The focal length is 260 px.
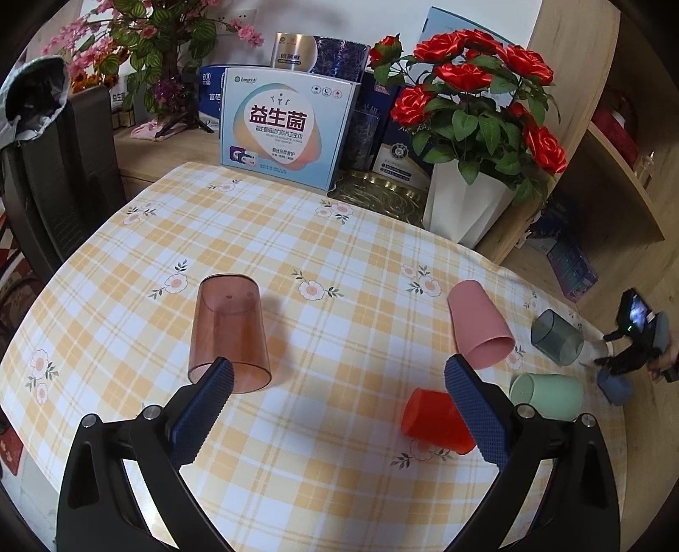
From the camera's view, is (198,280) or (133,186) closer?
(198,280)

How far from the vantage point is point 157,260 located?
28.3 cm

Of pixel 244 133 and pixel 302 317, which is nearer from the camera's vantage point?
pixel 302 317

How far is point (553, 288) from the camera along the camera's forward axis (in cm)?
54.1

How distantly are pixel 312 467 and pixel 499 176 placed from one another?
438 mm

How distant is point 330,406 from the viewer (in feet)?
0.746

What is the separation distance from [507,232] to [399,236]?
210mm

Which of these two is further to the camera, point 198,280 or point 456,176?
point 456,176

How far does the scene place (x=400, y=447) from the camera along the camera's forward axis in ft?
0.694

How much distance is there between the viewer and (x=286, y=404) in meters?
0.219

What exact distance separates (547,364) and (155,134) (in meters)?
1.149

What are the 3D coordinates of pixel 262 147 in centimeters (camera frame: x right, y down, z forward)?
(-15.9, -28.3, 48.4)

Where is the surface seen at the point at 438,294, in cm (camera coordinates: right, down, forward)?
(14.8, 1.8, 36.5)

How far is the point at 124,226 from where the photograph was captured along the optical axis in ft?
0.991

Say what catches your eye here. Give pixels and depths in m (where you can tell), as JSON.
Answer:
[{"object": "red cup", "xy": [436, 420], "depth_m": 0.191}, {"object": "clear brown cup", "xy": [229, 336]}, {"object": "pink cup", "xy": [476, 323], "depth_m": 0.270}, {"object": "dark teal cup", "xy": [556, 336], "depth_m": 0.304}, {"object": "green cup", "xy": [547, 392], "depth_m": 0.223}, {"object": "wooden shelf", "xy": [615, 178]}]

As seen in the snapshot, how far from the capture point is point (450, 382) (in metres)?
0.102

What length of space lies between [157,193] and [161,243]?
150mm

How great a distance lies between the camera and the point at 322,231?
39.3cm
